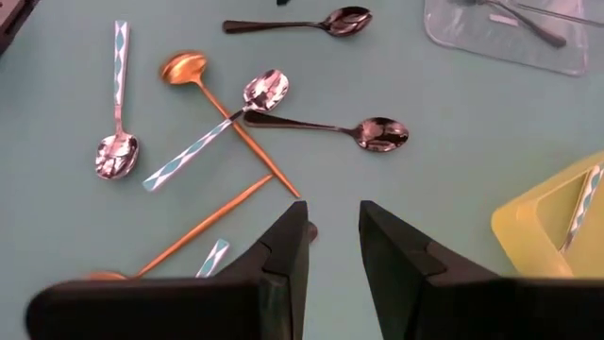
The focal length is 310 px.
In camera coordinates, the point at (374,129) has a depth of 13 in.
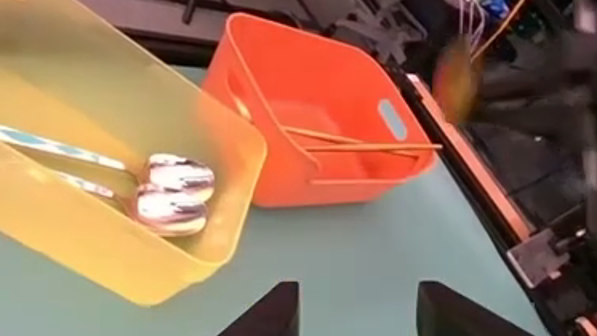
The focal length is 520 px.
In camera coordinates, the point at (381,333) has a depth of 16 in.
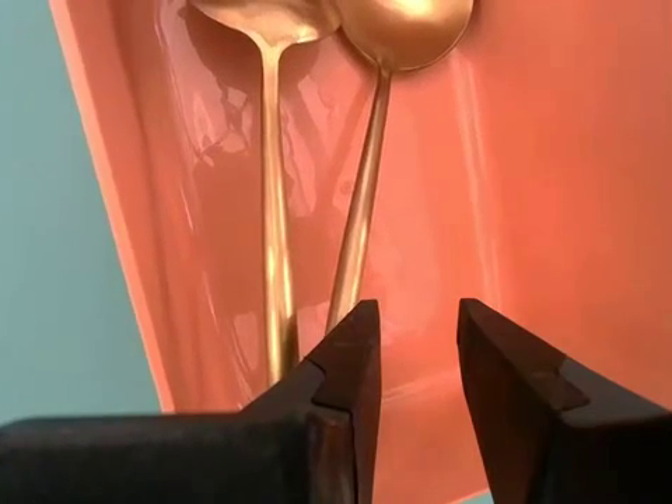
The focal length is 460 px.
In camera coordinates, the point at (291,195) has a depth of 6 in.
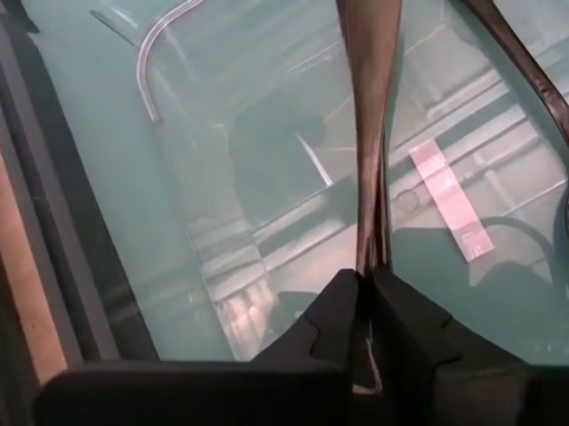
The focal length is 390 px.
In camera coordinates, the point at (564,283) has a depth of 4 in.
